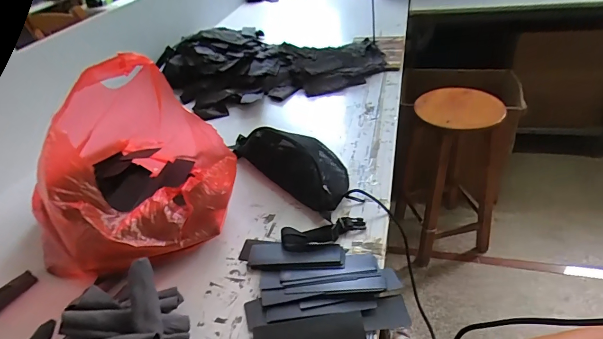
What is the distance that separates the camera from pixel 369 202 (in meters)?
0.687

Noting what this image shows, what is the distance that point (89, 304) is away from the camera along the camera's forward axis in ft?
1.523

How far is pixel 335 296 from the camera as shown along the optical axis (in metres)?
0.532

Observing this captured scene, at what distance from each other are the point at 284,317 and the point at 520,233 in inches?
55.50

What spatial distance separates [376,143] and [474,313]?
89.1cm

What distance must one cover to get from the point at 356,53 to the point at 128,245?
0.897 m

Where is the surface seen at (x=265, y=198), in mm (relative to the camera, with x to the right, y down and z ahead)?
(-72, 59, 739)

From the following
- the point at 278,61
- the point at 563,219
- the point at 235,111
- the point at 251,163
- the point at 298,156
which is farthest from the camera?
the point at 563,219

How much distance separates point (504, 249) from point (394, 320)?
1.233 meters

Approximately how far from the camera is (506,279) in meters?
1.403

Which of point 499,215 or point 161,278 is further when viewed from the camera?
point 499,215

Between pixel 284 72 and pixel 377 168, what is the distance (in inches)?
19.77

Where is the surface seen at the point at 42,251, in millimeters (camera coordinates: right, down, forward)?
(-465, 147, 659)

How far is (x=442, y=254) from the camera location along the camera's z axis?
4.942 ft

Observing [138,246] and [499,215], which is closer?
[138,246]

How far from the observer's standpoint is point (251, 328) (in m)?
0.514

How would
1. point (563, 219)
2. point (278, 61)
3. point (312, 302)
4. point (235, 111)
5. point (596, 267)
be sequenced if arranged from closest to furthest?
point (312, 302), point (235, 111), point (278, 61), point (596, 267), point (563, 219)

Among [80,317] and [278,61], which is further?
[278,61]

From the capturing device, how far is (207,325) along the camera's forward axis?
53.2cm

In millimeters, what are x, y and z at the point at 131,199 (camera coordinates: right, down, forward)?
(-346, 61, 746)

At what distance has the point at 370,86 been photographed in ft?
3.500

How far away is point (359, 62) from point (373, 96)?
5.89 inches

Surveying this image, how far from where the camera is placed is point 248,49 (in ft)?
4.078
